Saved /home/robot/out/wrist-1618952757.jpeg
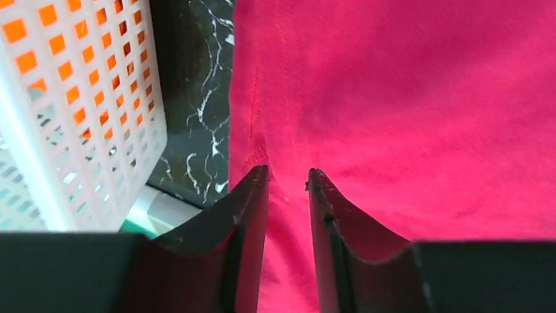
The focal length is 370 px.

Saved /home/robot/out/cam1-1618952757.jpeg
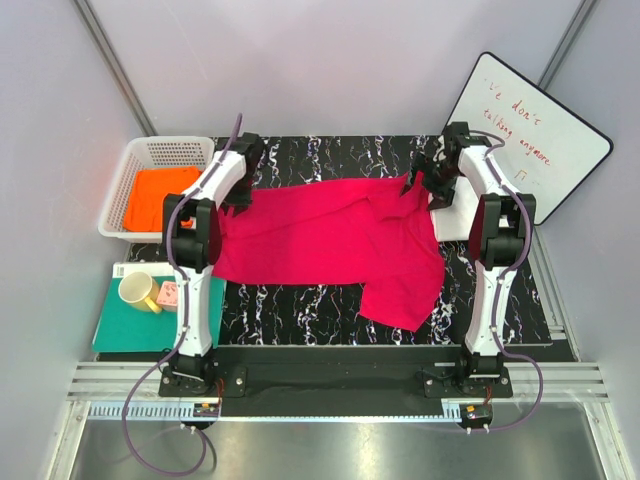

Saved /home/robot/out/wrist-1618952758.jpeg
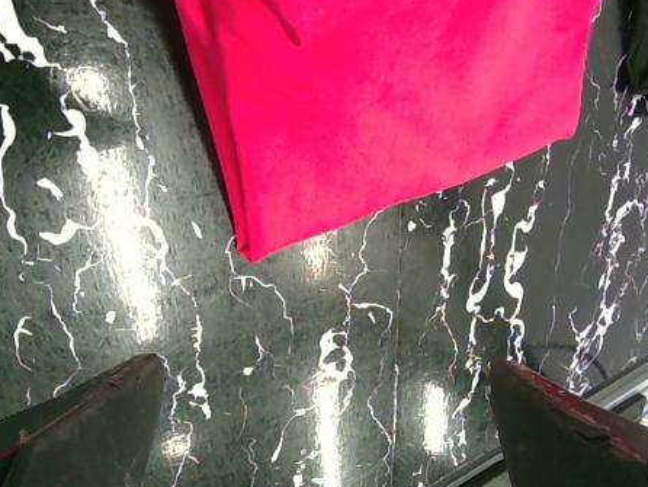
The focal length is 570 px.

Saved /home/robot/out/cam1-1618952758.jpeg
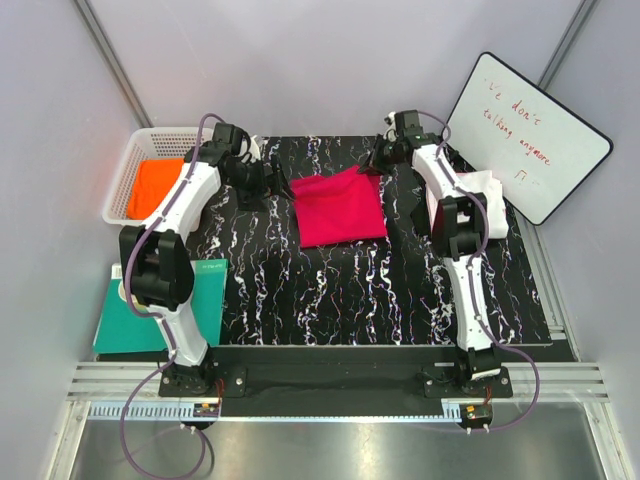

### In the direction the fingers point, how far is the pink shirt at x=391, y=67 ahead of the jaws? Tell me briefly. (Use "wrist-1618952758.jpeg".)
17.3 centimetres along the approach axis.

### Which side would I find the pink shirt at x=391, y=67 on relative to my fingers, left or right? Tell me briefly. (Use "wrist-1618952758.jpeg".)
I'd say right.

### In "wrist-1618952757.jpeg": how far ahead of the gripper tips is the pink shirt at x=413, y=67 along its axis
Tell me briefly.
3.7 centimetres or so.

